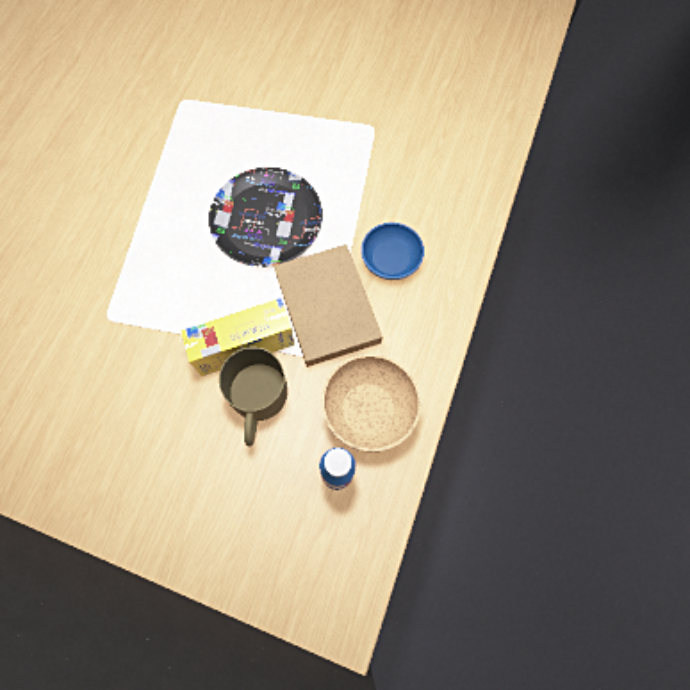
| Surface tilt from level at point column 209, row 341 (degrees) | 0 |
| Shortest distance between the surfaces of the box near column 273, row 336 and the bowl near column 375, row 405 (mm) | 76 |
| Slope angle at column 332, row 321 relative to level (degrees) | 0 |
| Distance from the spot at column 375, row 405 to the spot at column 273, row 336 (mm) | 171 |
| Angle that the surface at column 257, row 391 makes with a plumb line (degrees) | 90 |
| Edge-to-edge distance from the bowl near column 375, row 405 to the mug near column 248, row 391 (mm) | 49 |
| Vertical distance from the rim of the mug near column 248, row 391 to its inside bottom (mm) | 71 |
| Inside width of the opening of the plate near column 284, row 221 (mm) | 170 |
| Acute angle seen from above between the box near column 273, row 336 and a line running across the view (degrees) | 20 |
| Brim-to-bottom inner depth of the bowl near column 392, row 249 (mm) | 23 |
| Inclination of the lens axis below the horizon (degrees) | 71 |
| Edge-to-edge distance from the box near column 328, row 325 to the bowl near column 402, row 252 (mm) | 15 |
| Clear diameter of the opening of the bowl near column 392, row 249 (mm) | 87 |
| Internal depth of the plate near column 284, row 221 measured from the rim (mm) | 11 |
